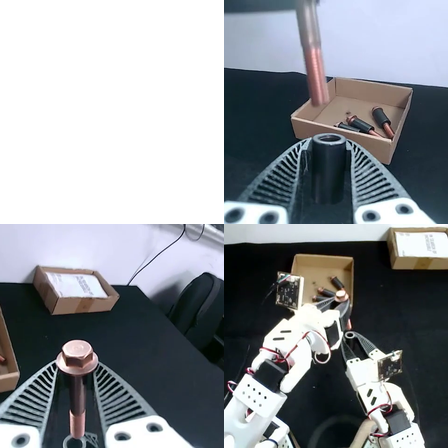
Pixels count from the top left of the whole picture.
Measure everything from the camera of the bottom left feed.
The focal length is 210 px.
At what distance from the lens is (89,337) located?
0.520 meters

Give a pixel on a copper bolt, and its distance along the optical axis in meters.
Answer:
(76, 392), 0.121 meters

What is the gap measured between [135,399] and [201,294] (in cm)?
94.3

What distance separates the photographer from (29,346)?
0.410m

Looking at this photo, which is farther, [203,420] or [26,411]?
[203,420]

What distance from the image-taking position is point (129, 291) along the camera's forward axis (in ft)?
2.781

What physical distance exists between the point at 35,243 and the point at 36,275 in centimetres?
8.2

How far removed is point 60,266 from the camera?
0.583 meters

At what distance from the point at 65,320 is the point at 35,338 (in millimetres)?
111

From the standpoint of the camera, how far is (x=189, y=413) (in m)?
0.517

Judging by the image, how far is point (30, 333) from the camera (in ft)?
1.428

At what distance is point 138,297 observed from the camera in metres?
0.843

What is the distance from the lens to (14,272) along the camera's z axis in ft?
1.677

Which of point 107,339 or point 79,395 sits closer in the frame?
point 79,395

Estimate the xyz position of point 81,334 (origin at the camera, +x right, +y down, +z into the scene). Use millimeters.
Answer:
(-75, -5, 517)

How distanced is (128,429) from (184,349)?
2.291 feet

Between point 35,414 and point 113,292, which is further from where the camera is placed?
point 113,292

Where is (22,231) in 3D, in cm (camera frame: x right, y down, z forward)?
(-19.6, -23.1, 45.2)
